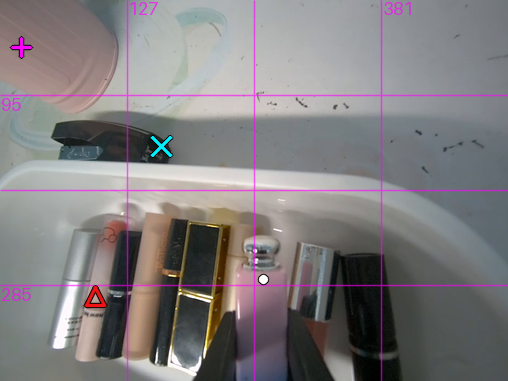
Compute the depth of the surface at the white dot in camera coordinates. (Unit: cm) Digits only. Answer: 7.7
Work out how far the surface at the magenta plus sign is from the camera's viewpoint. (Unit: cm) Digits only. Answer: 15.7
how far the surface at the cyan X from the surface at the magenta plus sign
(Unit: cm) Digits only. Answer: 11.6
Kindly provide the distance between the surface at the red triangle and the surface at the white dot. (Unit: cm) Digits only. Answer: 13.6
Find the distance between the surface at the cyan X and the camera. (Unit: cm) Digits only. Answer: 16.1
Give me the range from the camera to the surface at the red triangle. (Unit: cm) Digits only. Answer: 14.5
